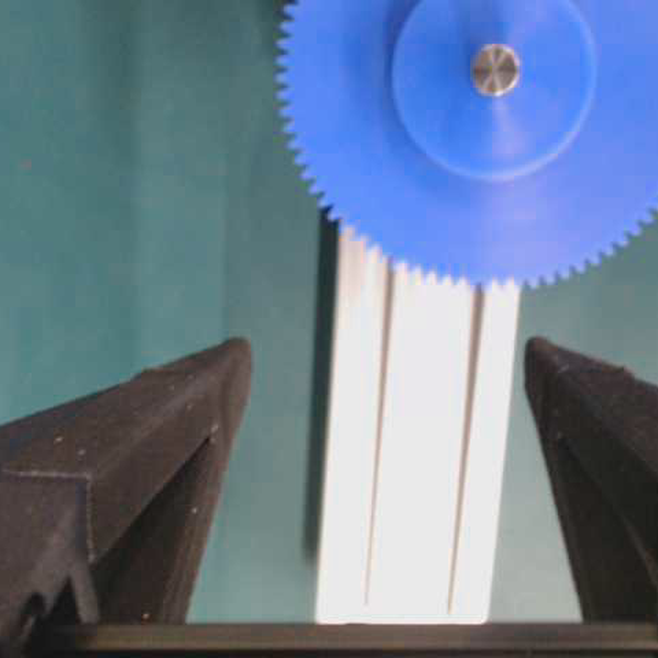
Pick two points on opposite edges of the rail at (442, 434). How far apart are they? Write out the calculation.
Actual size: about 6.8 cm
Opposite edges: (327, 427), (506, 438)
Size in the image = sqrt((506 - 327)^2 + (438 - 427)^2) = 179 px
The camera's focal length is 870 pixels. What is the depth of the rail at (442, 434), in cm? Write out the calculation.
Depth = focal length * actual size / size in the image = 870 * 6.8 / 179 = 33.1 cm
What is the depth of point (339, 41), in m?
0.247
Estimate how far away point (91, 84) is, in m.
0.338
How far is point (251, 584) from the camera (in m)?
0.359
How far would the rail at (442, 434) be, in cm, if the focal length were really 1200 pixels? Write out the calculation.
Depth = focal length * actual size / size in the image = 1200 * 6.8 / 179 = 45.6 cm
